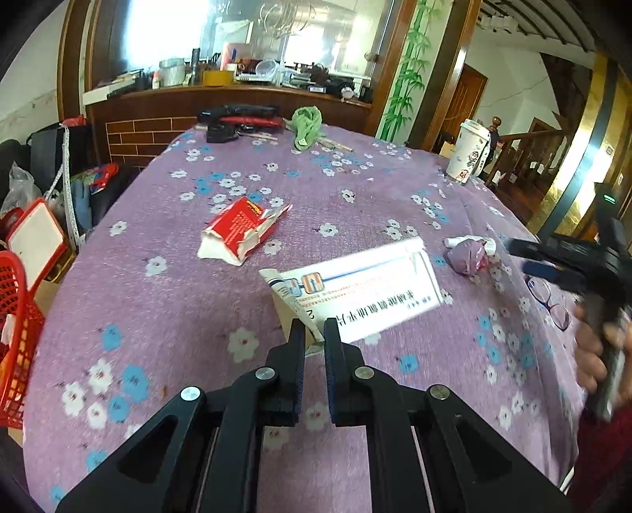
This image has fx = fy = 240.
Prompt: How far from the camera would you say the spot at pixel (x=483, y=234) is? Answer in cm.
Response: It's about 38 cm away.

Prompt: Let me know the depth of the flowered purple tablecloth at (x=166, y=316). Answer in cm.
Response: It's 16 cm away.

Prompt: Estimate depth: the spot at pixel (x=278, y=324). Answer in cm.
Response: The camera is 19 cm from the spot at pixel (x=278, y=324).

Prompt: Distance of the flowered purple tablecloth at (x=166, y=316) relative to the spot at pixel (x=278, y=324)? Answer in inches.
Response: Close to 4 in.

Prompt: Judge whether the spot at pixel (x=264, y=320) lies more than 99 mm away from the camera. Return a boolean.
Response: true

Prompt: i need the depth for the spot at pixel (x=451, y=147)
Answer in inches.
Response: The spot at pixel (x=451, y=147) sits about 113 in away.

